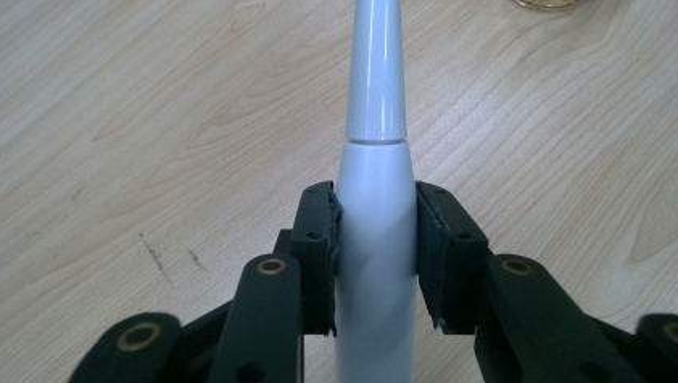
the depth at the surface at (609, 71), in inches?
It's roughly 8.5 in from the lens.
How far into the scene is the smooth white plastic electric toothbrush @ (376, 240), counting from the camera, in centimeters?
Its depth is about 9.0 cm.
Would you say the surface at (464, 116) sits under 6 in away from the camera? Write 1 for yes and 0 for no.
0
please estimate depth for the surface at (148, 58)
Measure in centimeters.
25.6 cm, roughly.
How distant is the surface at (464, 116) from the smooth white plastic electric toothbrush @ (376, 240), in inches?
Approximately 6.2 in.
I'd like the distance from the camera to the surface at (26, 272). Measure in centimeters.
Its depth is about 22.6 cm.
